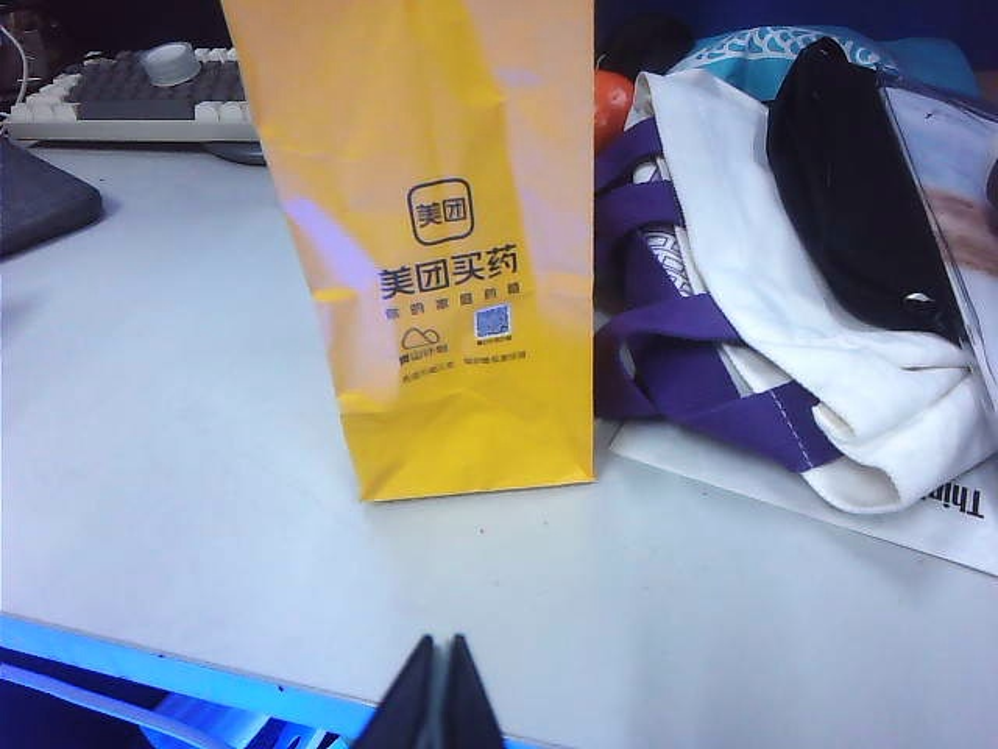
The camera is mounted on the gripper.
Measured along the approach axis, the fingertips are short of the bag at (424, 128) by 143 millimetres.
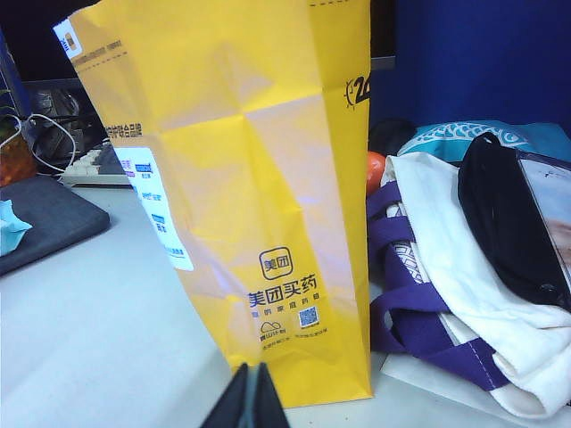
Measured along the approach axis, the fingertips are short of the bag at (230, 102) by 141 millimetres.
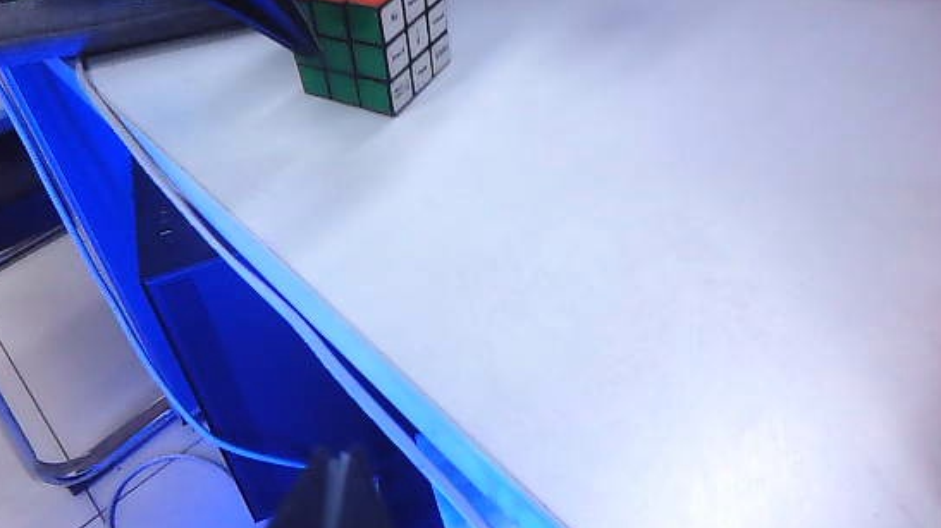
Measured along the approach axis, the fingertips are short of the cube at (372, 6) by 269 millimetres.
